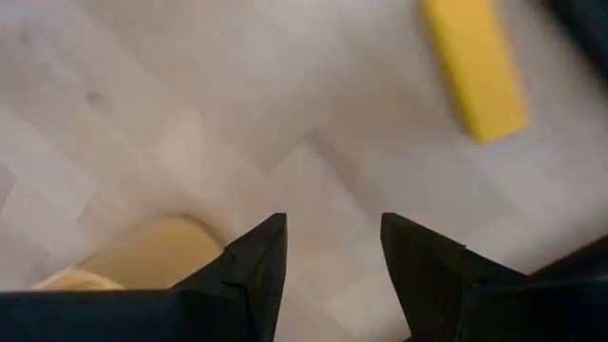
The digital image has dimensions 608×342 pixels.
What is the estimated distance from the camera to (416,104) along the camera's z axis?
0.159 m

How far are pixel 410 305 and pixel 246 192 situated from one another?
132 mm

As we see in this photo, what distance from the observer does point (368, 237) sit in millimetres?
193

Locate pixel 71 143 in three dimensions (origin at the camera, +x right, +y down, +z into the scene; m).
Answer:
(-0.156, -0.019, 0.203)

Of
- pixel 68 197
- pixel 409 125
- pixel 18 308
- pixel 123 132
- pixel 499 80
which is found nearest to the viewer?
pixel 18 308

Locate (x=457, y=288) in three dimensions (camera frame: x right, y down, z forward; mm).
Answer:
(31, 23, 62)

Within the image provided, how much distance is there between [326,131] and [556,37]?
114mm

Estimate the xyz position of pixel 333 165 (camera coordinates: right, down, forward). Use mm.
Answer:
(17, -4, 179)

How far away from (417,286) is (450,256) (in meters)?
0.015

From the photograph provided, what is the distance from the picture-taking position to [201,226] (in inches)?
8.29

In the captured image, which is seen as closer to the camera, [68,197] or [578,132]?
[578,132]

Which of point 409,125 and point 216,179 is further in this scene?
point 216,179

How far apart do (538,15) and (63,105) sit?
0.266 meters

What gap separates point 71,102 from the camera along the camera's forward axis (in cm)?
19.1

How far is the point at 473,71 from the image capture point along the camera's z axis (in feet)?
0.458

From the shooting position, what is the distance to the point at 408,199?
17.9cm

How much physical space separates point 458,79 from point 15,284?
1.231ft

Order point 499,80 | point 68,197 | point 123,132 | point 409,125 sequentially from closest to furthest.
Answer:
1. point 499,80
2. point 409,125
3. point 123,132
4. point 68,197

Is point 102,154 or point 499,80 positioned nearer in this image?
point 499,80

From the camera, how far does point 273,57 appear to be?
0.162 m

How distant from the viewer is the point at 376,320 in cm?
21.6

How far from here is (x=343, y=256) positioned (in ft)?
0.660
